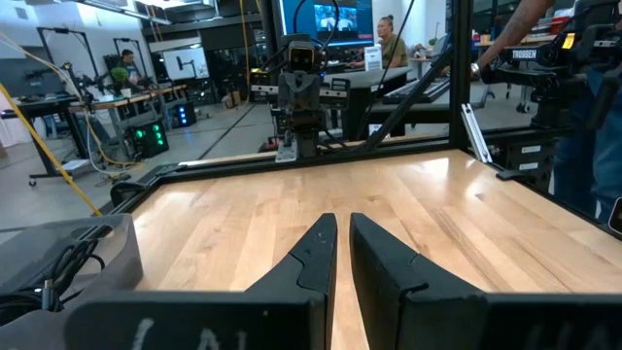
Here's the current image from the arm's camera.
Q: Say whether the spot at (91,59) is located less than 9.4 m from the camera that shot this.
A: yes
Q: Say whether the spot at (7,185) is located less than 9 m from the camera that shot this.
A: yes
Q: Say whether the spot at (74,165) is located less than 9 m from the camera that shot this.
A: yes
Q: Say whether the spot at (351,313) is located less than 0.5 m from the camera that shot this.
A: yes
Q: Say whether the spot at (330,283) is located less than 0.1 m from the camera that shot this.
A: yes
